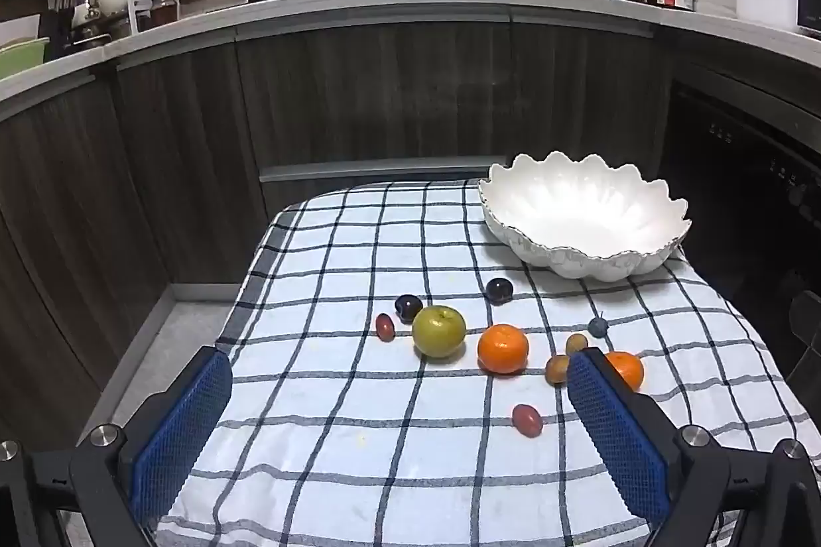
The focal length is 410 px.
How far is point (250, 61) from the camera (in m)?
0.797
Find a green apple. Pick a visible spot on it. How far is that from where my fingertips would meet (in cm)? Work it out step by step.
Where the fingertips would meet: at (398, 340), depth ~ 13.1 cm
Green apple: at (438, 329), depth ~ 34.4 cm
Ahead = object depth - fingertip depth = 34.4 - 13.1 = 21.3 cm
Right of the fingertips ~ 3.4 cm
Down from the fingertips ~ 4.7 cm
Total distance = sqrt(ahead**2 + right**2 + down**2) = sqrt(21.3**2 + 3.4**2 + 4.7**2) = 22.1 cm
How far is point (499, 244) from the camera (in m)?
0.523
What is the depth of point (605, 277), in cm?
40.1
